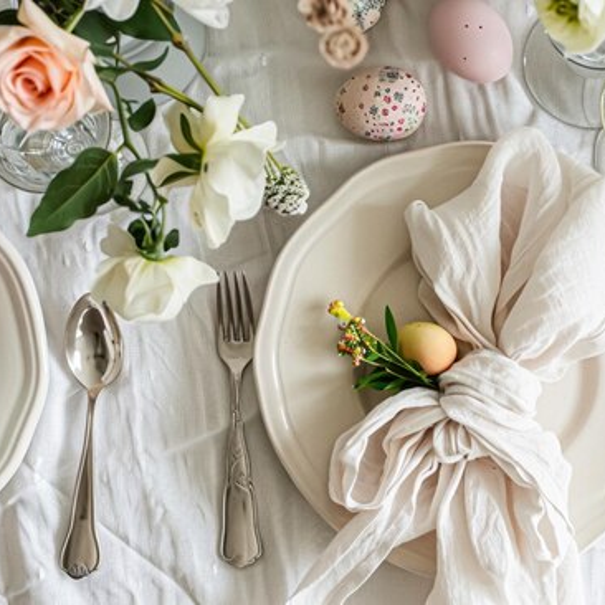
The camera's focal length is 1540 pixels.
distance the silver fork at [237, 448] and the silver spoon at [95, 377]
[centimeters] Number only.
10.0

What depth would a depth sensor at the camera report for the green leaf sprig at [377, 354] in centimeters? Number only.
93.2

Range to the silver spoon at [95, 377] in centimeters? Number only.
96.7

From the camera, how far is the white ceramic plate at [381, 275] in centimeters? Number only.
97.3

What depth does the camera see the silver fork at [237, 448] at in centimeters? Number only.
96.5

At what distance from the camera does the surface at [159, 422] appear in centimeters? Number only.
97.6

